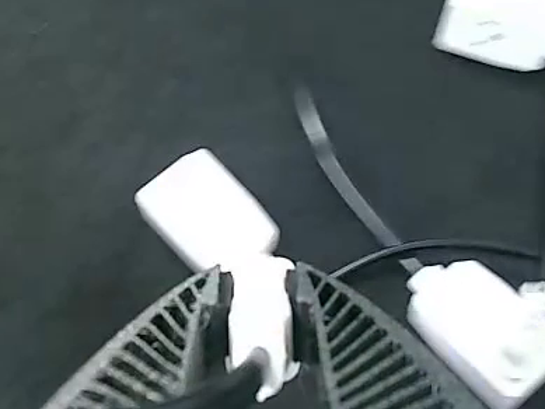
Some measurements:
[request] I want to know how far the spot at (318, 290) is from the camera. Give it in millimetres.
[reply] Its depth is about 127 millimetres.
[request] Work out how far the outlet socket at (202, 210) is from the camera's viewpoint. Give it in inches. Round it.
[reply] I'd say 9 inches.
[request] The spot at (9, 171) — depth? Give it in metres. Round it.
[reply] Close to 0.27 metres.
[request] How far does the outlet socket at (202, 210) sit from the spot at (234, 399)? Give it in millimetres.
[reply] It comes to 138 millimetres.
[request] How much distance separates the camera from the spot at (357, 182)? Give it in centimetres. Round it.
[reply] The depth is 26 centimetres.
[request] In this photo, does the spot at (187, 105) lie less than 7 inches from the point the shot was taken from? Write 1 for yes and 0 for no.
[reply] 0
